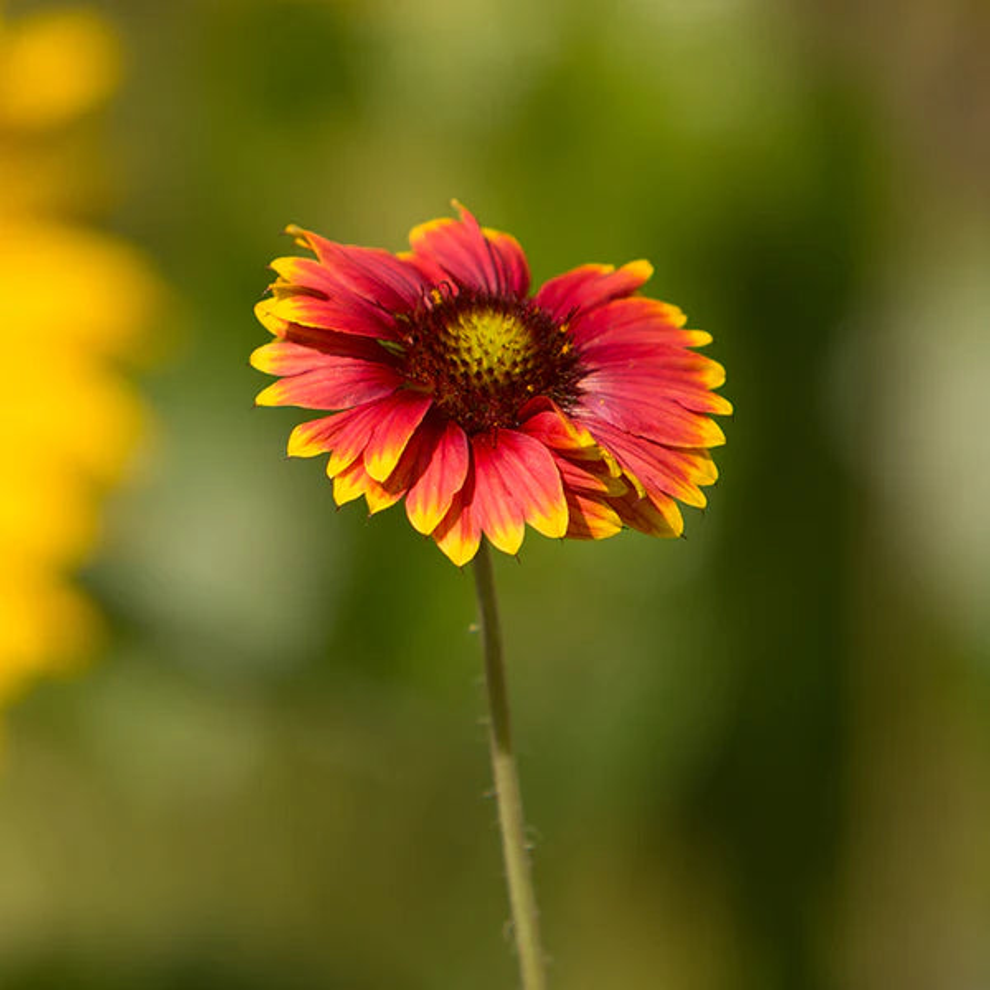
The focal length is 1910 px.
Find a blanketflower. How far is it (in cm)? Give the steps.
Pixel: (492, 386)
Endpoints: (261, 320), (720, 443)
Span in the image = √((720 - 261)² + (443 - 320)²) = 475 px
Actual span ≈ 6.5 cm
Depth = focal length · actual span / span in the image = 1910 · 6.5 / 475 = 26.1 cm
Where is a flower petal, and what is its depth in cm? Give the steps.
Pixel: (642, 413)
Endpoints: (584, 395), (725, 439)
Span in the image = √((725 - 584)² + (439 - 395)²) = 148 px
Actual span ≈ 2.0 cm
Depth = focal length · actual span / span in the image = 1910 · 2.0 / 148 = 25.8 cm
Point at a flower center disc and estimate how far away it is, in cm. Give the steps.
Pixel: (489, 358)
Endpoints: (405, 342), (579, 375)
Span in the image = √((579 - 405)² + (375 - 342)²) = 177 px
Actual span ≈ 2.6 cm
Depth = focal length · actual span / span in the image = 1910 · 2.6 / 177 = 28.1 cm
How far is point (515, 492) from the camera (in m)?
0.250
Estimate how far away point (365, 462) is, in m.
0.246
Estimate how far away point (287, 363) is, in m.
0.252
